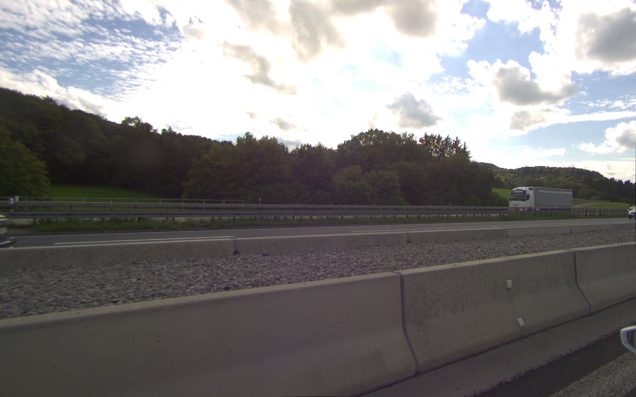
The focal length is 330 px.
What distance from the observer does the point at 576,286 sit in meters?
4.80

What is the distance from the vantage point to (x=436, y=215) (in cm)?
2871

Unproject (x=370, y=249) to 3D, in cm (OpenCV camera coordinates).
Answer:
(83, 78, 543)

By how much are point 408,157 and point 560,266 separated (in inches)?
3017

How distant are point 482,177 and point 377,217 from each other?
44751 mm

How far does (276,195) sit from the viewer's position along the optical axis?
39.6 meters

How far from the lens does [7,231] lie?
5.18m

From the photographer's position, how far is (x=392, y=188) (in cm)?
5027

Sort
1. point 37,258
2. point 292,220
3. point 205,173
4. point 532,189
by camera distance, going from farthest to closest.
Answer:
point 532,189 → point 205,173 → point 292,220 → point 37,258

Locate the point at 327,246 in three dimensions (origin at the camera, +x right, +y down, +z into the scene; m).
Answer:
(0.12, 0.76, 5.60)

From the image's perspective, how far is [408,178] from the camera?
65.5 m

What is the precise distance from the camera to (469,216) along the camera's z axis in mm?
31050

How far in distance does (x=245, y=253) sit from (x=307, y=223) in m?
16.8

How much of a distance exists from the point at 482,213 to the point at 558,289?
30.6m

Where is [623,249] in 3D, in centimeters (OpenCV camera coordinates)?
(557, 86, 599)

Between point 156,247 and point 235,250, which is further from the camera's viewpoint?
point 235,250

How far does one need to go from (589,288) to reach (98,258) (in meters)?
6.84

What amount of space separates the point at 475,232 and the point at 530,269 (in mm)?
3617

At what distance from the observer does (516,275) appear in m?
4.07

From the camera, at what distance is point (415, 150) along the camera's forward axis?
7553 centimetres

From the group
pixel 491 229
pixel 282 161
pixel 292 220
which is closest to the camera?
pixel 491 229

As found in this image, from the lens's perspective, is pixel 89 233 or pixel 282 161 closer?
pixel 89 233

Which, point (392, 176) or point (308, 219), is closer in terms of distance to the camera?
point (308, 219)
